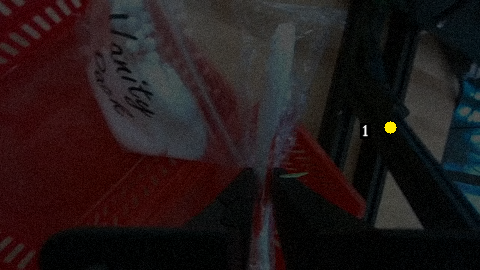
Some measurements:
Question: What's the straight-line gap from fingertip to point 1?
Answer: Something like 104 millimetres.

